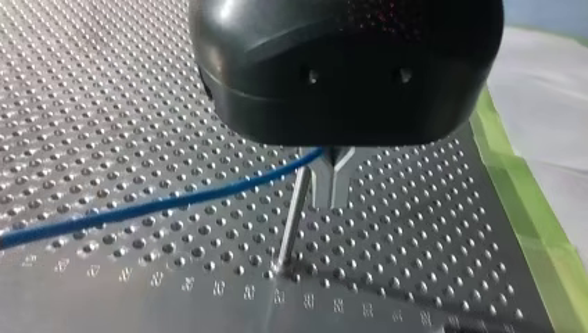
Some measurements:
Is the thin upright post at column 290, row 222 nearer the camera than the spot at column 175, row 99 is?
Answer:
yep
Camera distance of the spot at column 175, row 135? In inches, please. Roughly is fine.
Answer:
15 inches
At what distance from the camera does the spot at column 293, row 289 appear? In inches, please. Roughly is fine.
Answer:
11 inches
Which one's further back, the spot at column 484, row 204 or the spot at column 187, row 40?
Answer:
the spot at column 187, row 40
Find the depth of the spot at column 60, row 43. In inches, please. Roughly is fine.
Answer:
18 inches
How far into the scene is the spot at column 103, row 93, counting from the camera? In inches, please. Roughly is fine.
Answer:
16 inches
